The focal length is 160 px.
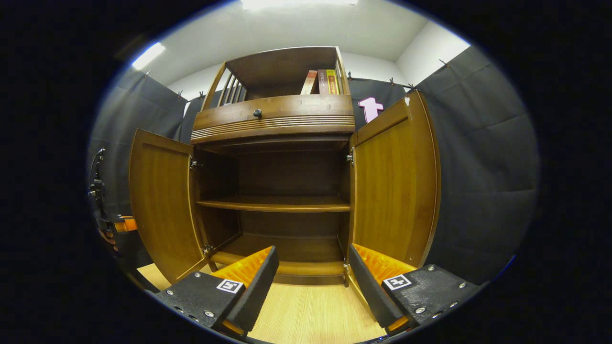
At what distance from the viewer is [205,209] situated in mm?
560

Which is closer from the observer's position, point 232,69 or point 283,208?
point 283,208

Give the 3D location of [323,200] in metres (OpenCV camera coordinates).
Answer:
(0.065, 0.116, 0.627)

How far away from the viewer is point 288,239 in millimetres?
867

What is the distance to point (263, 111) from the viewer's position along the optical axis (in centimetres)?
44.7

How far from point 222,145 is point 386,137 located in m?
0.513

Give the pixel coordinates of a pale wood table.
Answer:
(311, 315)

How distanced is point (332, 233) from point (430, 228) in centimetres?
83.4

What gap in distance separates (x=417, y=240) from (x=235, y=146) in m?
0.591

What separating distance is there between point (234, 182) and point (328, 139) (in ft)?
2.186

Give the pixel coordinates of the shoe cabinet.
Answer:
[279, 124]

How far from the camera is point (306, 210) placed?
47.2cm

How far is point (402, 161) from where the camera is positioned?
210 millimetres

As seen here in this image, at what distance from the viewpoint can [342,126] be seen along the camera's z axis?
42.1 cm

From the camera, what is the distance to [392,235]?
0.229 metres

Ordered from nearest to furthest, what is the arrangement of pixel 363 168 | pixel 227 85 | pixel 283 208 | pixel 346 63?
1. pixel 363 168
2. pixel 283 208
3. pixel 227 85
4. pixel 346 63

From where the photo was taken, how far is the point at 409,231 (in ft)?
0.595

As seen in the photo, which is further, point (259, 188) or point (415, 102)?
point (259, 188)

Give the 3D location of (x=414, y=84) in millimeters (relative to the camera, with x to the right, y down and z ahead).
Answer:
(1086, -1054, 1010)
